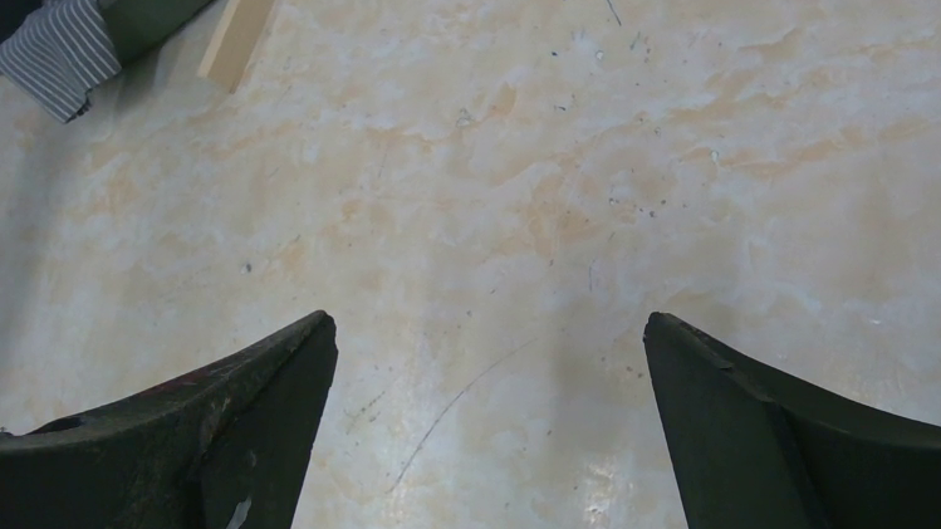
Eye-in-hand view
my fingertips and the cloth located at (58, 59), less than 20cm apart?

No

